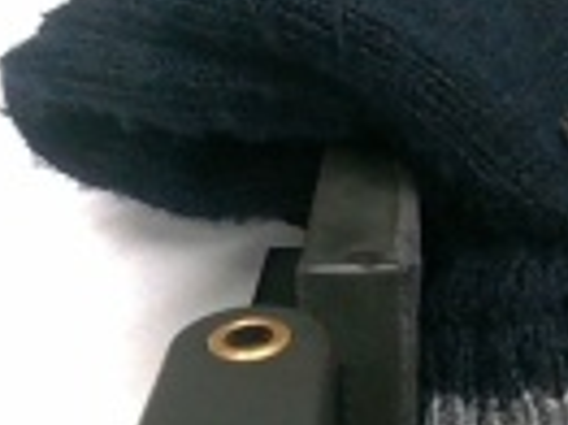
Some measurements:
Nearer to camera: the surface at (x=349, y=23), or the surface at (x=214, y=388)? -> The surface at (x=214, y=388) is in front.
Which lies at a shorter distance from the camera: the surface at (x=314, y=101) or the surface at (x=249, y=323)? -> The surface at (x=249, y=323) is in front.
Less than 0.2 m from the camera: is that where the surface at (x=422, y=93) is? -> yes
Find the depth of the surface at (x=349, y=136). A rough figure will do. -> About 0.10 m from the camera.
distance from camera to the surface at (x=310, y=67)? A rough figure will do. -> I'd say 0.10 m.
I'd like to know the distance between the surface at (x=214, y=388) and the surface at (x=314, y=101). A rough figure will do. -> That's roughly 0.04 m.
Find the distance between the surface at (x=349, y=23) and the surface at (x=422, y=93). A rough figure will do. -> They're about 0.01 m apart.
